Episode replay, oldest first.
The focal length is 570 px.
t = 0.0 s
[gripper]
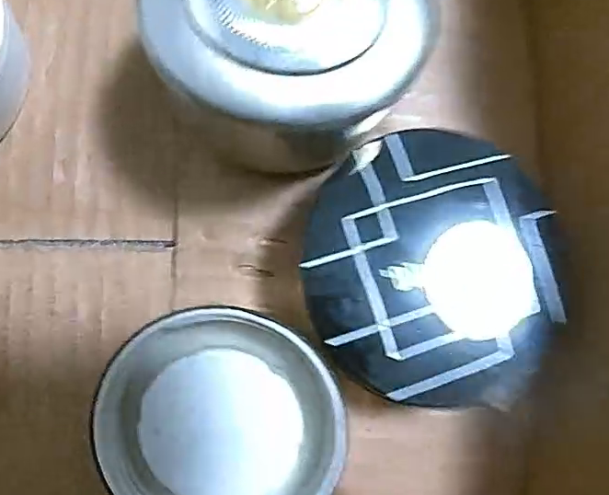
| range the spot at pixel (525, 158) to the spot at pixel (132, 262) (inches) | 5 |
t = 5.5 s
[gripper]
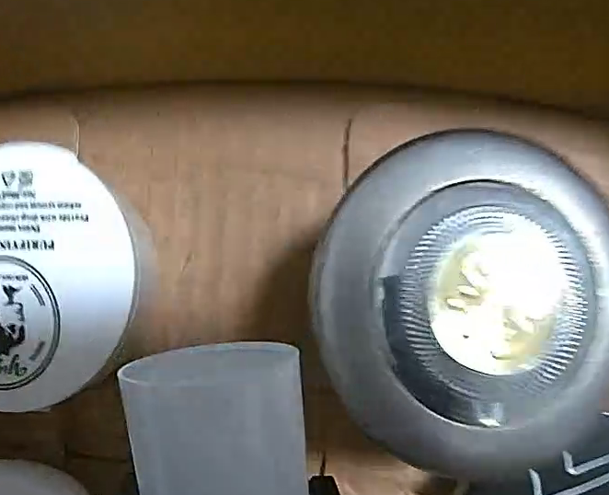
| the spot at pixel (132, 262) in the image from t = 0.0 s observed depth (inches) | 6 |
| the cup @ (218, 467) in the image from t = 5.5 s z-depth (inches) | 3 |
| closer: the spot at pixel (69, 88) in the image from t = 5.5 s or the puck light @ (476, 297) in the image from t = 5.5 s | puck light @ (476, 297) in the image from t = 5.5 s |
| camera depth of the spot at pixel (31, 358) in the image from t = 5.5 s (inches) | 5 |
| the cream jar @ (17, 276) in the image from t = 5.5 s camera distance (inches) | 5 |
